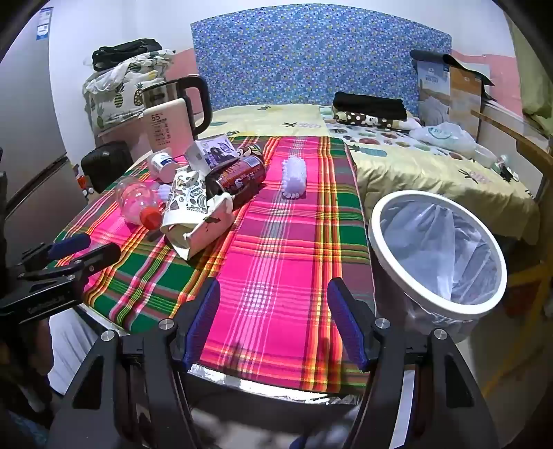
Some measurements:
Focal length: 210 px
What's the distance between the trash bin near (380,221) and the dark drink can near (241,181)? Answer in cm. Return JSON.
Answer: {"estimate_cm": 19.8}
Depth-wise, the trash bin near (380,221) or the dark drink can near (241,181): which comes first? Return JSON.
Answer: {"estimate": "trash bin"}
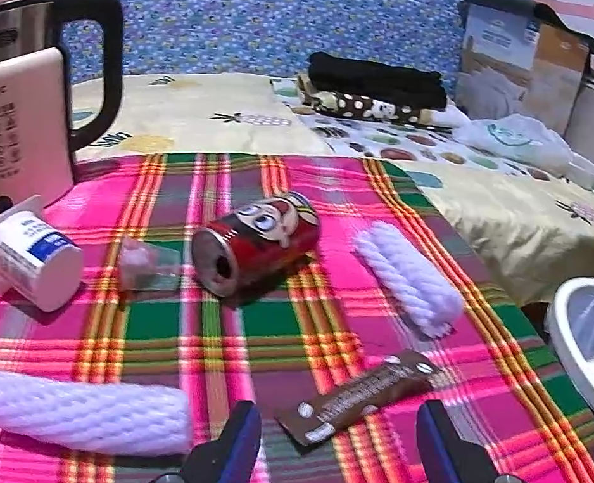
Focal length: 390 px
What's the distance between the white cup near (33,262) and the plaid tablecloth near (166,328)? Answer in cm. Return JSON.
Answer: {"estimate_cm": 9.7}
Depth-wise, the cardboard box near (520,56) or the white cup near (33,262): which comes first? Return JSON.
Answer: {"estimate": "white cup"}
